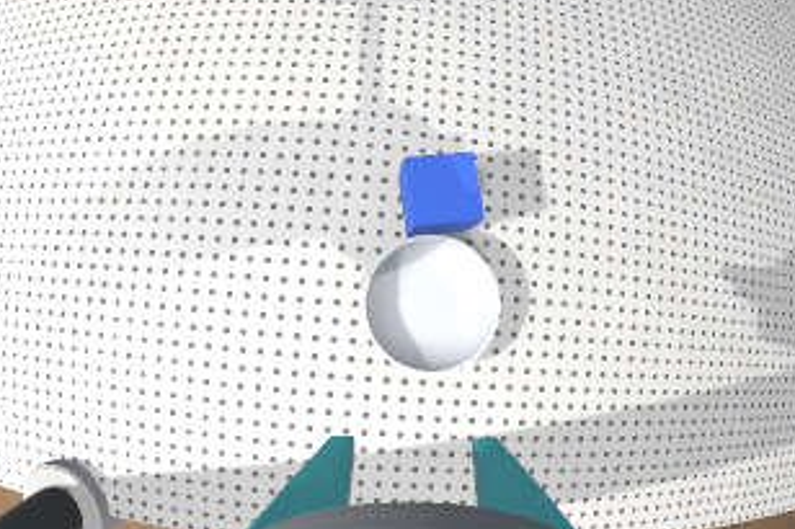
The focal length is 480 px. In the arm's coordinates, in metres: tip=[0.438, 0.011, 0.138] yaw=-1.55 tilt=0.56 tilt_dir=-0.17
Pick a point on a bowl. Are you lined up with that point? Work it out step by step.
Bowl: at (429, 305)
Going straight down, the gripper lands at: (379, 368)
Gap right in the image ≈ 0.039 m
Gap up in the image ≈ 0.049 m
Image right, in the arm's axes = (cos(yaw), sin(yaw)) = (cos(-1.55), sin(-1.55)) = (0.021, -1.000)
Image up, in the arm's axes = (-sin(yaw), cos(yaw)) = (1.000, 0.021)
Move = gap right × image right + gap up × image up = 0.039 × (0.021, -1.000) + 0.049 × (1.000, 0.021) = (0.050, -0.038) m
Target = tip + move = (0.438, 0.011) + (0.050, -0.038) = (0.488, -0.027) m
Length of the move = √(0.050² + (-0.038)²) = 0.063 m
Lined up (within 0.02 m)? 0.063 ≥ 0.02, so no
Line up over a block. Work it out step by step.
Block: at (440, 194)
Going straight down, the gripper lands at: (379, 368)
Gap right in the image ≈ 0.039 m
Gap up in the image ≈ 0.125 m
Image right, in the arm's axes = (cos(yaw), sin(yaw)) = (cos(-1.55), sin(-1.55)) = (0.021, -1.000)
Image up, in the arm's axes = (-sin(yaw), cos(yaw)) = (1.000, 0.021)
Move = gap right × image right + gap up × image up = 0.039 × (0.021, -1.000) + 0.125 × (1.000, 0.021) = (0.126, -0.036) m
Target = tip + move = (0.438, 0.011) + (0.126, -0.036) = (0.564, -0.025) m
Length of the move = √(0.126² + (-0.036)²) = 0.131 m
Lined up to begin with (within 0.02 m)? 0.131 ≥ 0.02, so no
